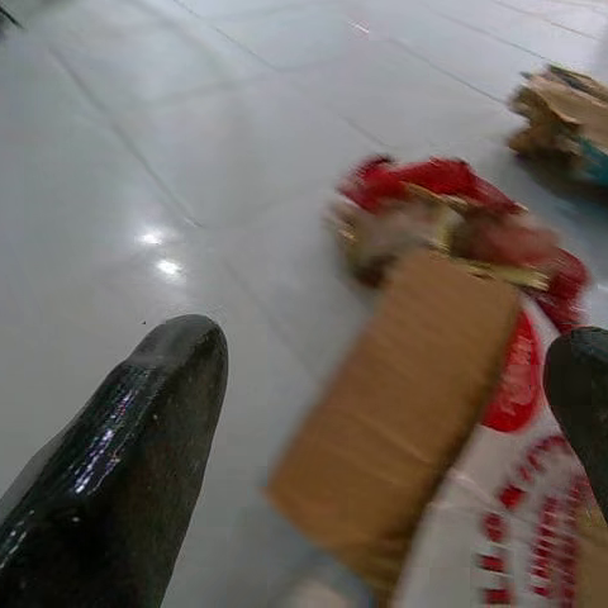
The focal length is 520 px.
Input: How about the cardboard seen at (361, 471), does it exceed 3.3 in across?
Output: no
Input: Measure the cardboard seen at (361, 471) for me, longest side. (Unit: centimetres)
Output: 7.6 cm
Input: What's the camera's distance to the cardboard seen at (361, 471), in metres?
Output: 0.114 m
